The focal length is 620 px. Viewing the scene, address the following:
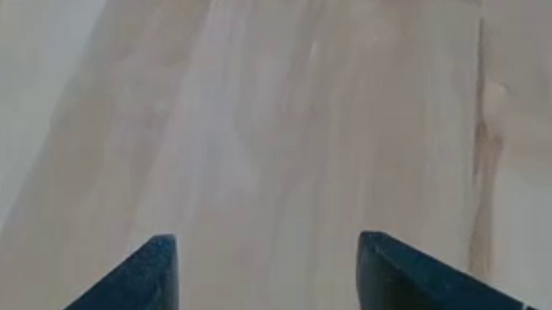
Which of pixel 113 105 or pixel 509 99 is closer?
pixel 113 105

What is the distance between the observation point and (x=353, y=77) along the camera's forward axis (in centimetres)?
31.7

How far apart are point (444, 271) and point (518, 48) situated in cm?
29.5

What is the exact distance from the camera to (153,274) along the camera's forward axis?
0.283ft

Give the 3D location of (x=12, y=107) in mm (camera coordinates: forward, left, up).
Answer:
(263, 117, 21)

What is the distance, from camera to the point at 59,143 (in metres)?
0.260

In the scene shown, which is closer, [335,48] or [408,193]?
[408,193]

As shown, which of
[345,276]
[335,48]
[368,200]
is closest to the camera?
[345,276]

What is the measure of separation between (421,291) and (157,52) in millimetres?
236

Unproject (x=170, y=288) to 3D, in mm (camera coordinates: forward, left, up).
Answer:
(89, 15, -19)

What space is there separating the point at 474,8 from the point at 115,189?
0.758 feet

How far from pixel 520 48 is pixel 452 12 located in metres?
0.042

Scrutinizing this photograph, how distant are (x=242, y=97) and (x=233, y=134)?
0.069 feet

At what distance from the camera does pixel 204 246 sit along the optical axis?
0.836 feet

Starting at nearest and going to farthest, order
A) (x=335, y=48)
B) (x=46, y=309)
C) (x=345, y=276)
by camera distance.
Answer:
(x=46, y=309) < (x=345, y=276) < (x=335, y=48)

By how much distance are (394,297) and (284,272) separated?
17.0cm

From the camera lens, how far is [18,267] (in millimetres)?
232

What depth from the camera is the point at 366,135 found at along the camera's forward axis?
0.990 feet

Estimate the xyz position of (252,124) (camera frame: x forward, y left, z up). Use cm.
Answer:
(28.9, 1.2, 1.4)

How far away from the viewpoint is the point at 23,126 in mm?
259

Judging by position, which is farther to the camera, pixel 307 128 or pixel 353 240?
pixel 307 128

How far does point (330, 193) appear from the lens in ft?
0.924

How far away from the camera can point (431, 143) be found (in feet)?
1.014
